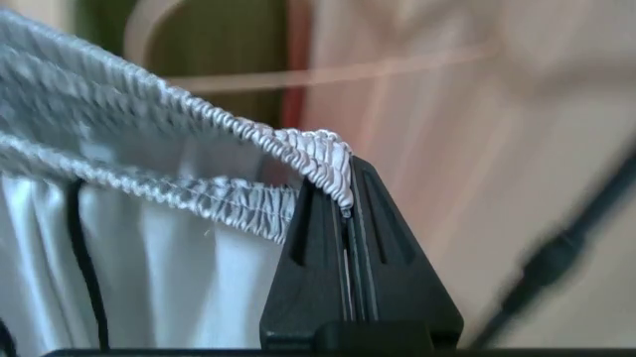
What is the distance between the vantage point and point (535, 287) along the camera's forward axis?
9.74 inches

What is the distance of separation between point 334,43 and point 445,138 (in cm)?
21.4

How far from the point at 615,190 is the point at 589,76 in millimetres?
181

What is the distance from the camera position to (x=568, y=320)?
482 mm

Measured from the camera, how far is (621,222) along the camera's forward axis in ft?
1.286

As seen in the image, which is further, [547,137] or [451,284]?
[451,284]

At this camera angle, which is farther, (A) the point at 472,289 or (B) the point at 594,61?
(A) the point at 472,289

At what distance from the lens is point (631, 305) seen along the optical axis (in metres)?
0.430

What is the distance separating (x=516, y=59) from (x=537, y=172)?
0.145 m

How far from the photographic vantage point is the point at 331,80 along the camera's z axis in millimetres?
502

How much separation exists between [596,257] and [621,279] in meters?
0.042

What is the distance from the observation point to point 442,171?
18.61 inches

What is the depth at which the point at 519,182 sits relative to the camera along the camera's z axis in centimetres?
42.1

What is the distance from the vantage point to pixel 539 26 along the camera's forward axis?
0.338m

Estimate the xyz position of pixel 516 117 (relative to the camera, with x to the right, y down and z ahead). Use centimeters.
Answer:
(24.5, -7.8, 38.8)

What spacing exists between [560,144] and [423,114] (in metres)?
0.167

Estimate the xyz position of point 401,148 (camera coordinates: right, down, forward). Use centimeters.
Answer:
(13.1, -5.0, 49.3)

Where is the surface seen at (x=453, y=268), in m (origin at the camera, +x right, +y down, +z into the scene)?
(0.229, 0.147, 0.533)

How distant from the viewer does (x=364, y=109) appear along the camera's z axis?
49.1 centimetres

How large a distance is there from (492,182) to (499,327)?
0.219 m
